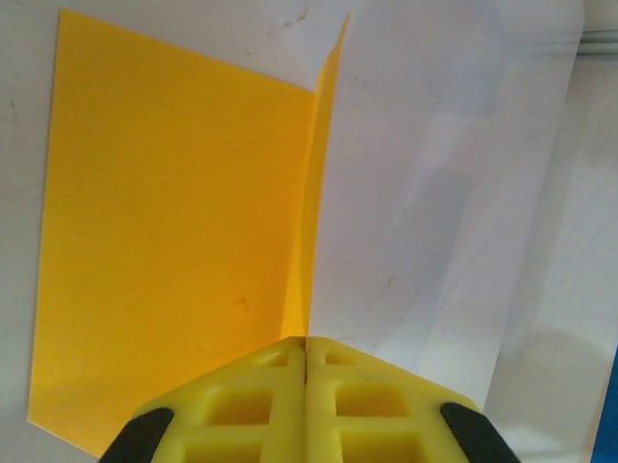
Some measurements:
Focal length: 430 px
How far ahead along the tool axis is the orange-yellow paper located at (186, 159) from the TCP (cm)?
5.1
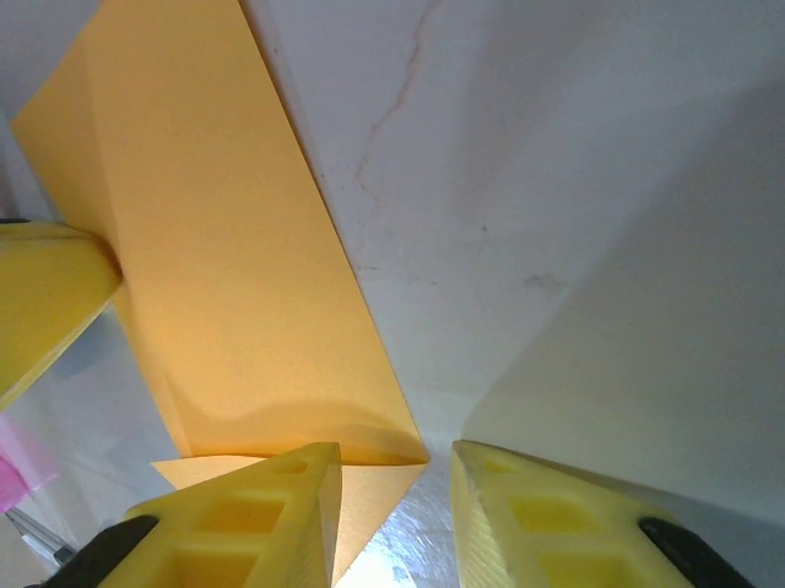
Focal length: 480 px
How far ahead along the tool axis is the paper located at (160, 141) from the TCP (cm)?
3.0
